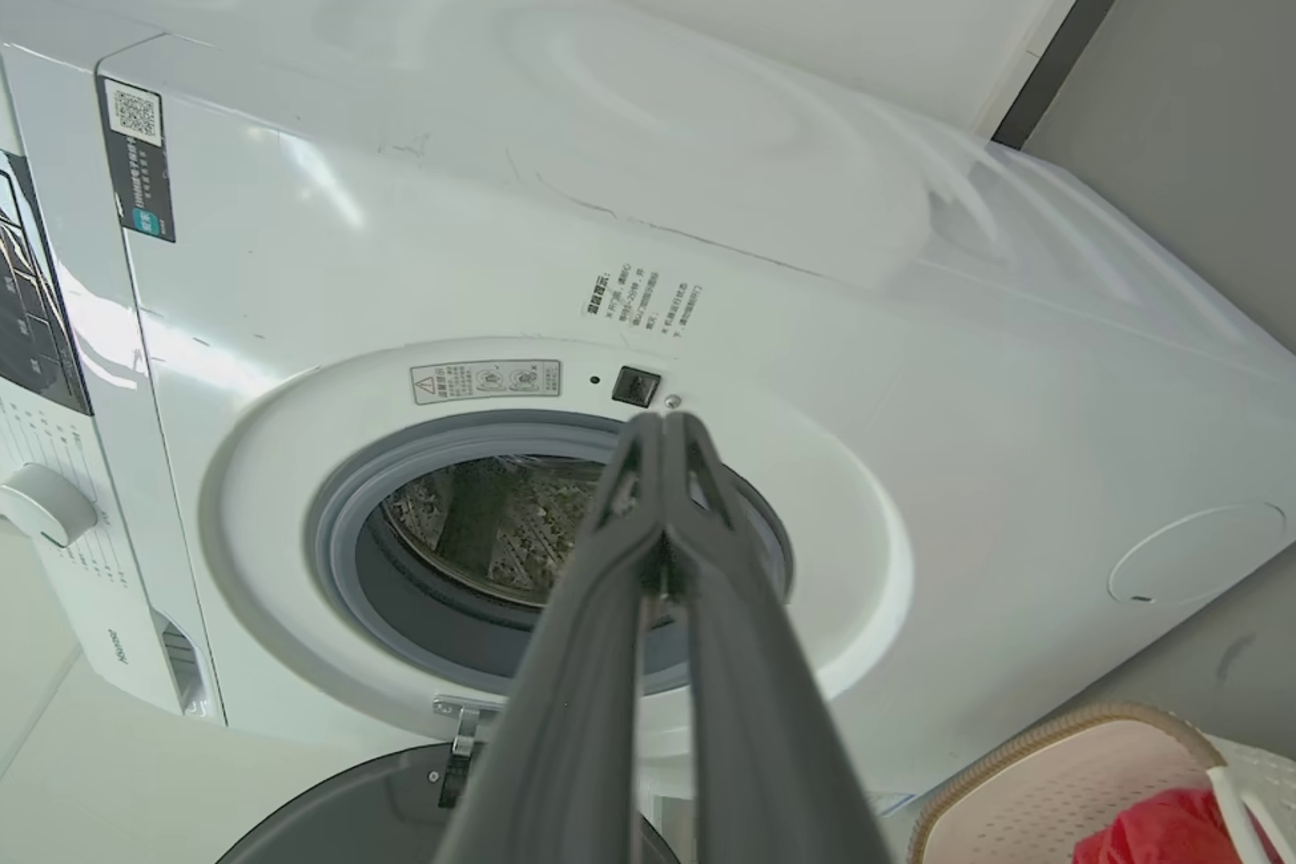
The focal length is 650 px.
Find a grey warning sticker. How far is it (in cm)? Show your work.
Location: (508, 377)
Opposite edges: (413, 385), (559, 375)
Size in pixels = sqrt((559 - 413)**2 + (385 - 375)**2) = 146 px
True size ~ 8.0 cm
Depth = focal length * true size / size in pixels = 650 * 8.0 / 146 = 35.6 cm
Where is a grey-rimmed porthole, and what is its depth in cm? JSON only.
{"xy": [421, 559], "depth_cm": 59.0}
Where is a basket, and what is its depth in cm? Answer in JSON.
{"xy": [1047, 790], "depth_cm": 47.7}
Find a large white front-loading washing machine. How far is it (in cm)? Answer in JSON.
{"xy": [373, 213], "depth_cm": 27.4}
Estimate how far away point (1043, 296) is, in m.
0.376
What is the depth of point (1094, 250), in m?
0.507
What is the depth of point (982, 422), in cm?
34.8
